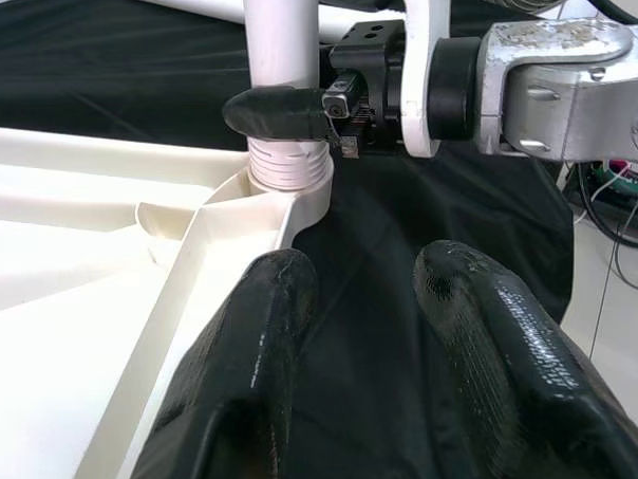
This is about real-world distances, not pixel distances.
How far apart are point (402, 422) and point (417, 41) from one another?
17.0 centimetres

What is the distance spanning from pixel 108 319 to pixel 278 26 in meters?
0.17

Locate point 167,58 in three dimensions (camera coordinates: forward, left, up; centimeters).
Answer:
(40.9, 14.4, 17.2)

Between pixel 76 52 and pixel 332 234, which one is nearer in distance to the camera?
pixel 332 234

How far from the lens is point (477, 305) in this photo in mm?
69

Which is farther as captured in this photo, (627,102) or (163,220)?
(163,220)

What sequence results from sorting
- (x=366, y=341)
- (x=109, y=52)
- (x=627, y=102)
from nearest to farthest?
(x=627, y=102), (x=366, y=341), (x=109, y=52)

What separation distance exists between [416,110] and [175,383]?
0.15m

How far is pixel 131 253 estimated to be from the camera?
25.0 cm

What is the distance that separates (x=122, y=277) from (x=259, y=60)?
14.0 cm

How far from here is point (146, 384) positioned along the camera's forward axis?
0.602ft

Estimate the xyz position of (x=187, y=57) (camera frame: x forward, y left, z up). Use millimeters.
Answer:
(406, 124, 172)

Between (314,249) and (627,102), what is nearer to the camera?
(627,102)

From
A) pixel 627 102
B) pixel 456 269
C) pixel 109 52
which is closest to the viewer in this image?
pixel 456 269

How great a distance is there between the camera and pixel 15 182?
11.18 inches

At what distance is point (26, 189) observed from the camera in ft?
0.92

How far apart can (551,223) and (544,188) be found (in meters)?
0.03

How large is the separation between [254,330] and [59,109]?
15.25 inches

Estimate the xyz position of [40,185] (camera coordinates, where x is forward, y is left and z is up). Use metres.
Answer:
(0.282, 0.181, 0.035)

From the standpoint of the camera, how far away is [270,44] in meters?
0.20

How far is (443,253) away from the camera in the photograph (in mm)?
87

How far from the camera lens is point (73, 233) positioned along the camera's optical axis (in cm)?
27.0

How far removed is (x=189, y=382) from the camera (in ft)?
0.20
